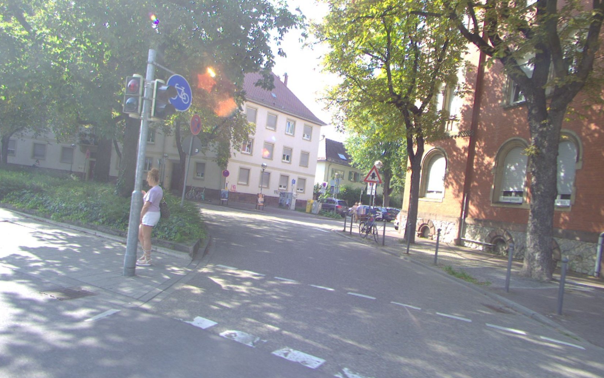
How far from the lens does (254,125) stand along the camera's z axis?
3228 cm

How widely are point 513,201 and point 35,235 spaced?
16.2m

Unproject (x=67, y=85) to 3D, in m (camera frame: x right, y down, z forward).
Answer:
(-7.45, -3.13, 11.60)

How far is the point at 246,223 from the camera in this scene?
16461 mm

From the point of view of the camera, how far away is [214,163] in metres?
36.2

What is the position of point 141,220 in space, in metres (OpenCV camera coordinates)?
(-2.83, 0.54, 6.35)

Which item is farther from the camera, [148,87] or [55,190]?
[55,190]

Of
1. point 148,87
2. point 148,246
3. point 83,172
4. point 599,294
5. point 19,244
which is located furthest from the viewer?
point 83,172

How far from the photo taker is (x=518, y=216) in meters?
14.2

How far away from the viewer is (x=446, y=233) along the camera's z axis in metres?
17.5

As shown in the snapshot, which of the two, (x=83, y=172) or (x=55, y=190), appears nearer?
(x=55, y=190)

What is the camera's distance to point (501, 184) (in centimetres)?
1547

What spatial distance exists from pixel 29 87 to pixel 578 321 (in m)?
12.5

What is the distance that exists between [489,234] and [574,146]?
4552 mm

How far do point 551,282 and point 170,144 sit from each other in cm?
3648

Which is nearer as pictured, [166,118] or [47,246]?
[166,118]

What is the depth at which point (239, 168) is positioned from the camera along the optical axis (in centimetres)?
3640

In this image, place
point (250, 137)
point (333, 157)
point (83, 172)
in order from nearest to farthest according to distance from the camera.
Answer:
point (250, 137), point (83, 172), point (333, 157)

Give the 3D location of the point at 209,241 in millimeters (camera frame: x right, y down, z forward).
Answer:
(-2521, 1386, 9762)

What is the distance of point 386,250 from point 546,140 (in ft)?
18.9

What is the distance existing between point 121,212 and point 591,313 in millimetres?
10285

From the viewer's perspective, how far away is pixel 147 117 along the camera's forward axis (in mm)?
5820

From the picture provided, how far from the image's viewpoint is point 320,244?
40.0 ft
